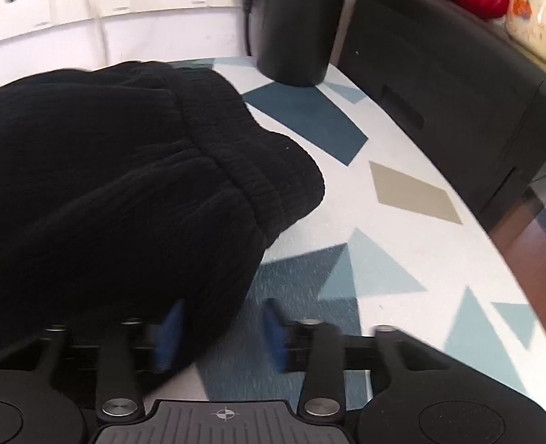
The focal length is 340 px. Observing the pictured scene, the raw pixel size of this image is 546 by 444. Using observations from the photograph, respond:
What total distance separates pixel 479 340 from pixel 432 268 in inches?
2.81

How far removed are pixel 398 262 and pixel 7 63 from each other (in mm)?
437

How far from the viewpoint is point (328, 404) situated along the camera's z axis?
0.06 meters

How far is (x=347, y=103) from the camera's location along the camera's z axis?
15.48 inches

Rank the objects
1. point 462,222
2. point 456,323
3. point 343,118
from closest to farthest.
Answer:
1. point 456,323
2. point 462,222
3. point 343,118

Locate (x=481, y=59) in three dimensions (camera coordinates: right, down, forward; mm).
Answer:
(207, -152, 257)

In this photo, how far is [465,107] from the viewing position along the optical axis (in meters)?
0.29

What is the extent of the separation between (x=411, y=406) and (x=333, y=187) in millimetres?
247

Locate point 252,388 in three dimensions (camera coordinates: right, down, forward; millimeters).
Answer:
(-9, 90, 171)

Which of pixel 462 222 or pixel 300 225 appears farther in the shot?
pixel 462 222

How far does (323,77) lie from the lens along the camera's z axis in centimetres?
39.5

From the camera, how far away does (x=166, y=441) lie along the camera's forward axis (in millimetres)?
46

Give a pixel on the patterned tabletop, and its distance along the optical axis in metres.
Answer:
[389,235], 0.270 metres

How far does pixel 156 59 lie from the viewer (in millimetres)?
356

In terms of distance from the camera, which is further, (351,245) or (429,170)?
(429,170)

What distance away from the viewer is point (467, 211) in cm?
31.2

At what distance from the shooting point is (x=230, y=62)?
1.316 feet

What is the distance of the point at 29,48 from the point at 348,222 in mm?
371
